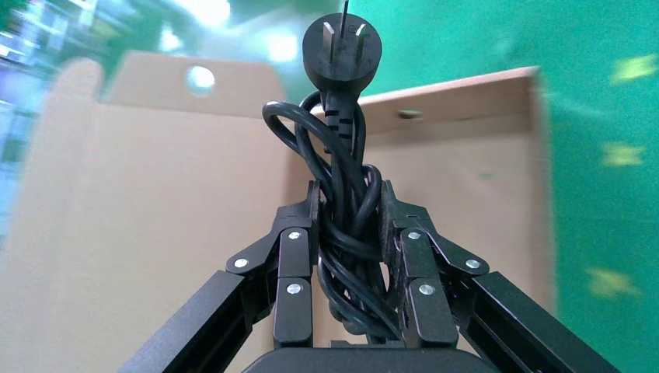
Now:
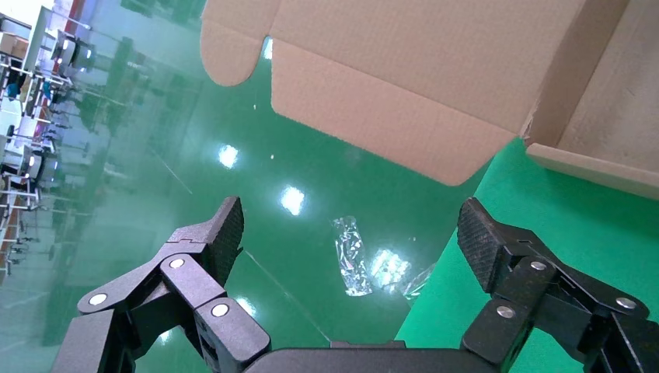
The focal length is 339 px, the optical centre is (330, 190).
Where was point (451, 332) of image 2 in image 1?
out of view
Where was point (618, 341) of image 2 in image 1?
on the gripper
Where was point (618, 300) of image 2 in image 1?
on the gripper
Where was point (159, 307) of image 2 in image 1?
on the gripper
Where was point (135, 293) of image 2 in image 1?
on the gripper
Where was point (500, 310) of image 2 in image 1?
on the gripper
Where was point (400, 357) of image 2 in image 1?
on the gripper
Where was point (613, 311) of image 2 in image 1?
on the gripper
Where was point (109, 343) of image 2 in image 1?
on the gripper
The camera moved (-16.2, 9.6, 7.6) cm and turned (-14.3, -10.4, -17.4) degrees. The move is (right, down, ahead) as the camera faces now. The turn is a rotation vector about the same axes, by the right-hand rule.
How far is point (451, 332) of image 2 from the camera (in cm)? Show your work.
In image 1: out of view, so can't triangulate
Estimated depth ≈ 27.8 cm
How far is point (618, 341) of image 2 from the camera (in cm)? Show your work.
In image 1: it moves with the camera, so can't triangulate
Estimated depth ≈ 8.3 cm
